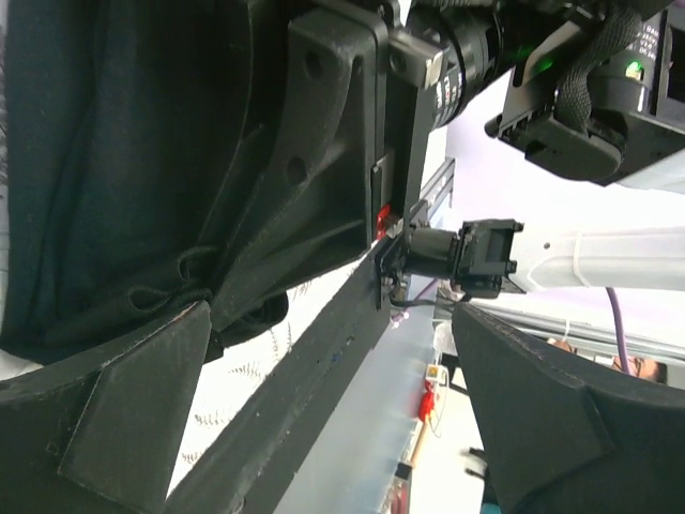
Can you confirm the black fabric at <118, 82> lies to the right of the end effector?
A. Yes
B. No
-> B. No
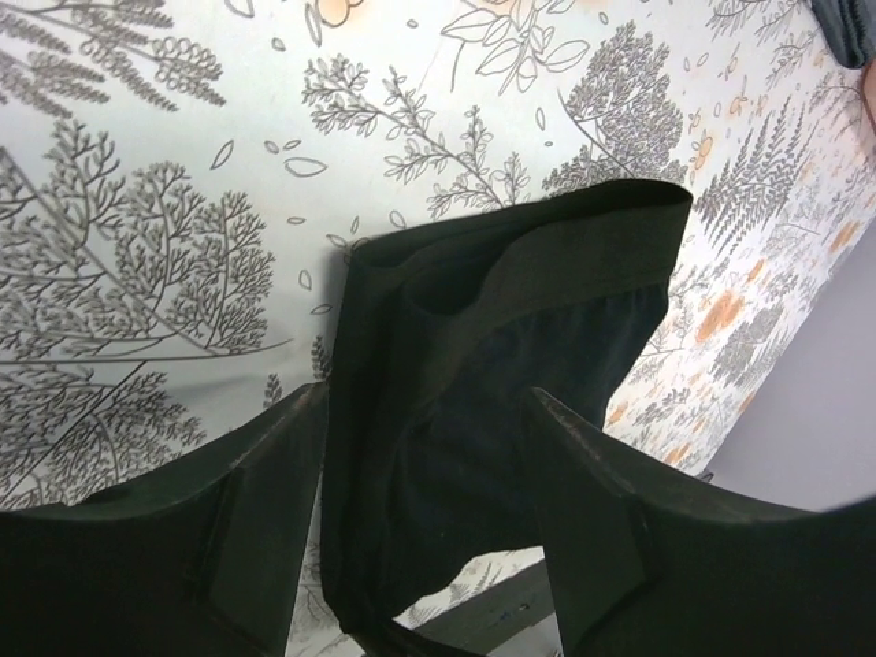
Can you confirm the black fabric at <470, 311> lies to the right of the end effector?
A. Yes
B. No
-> A. Yes
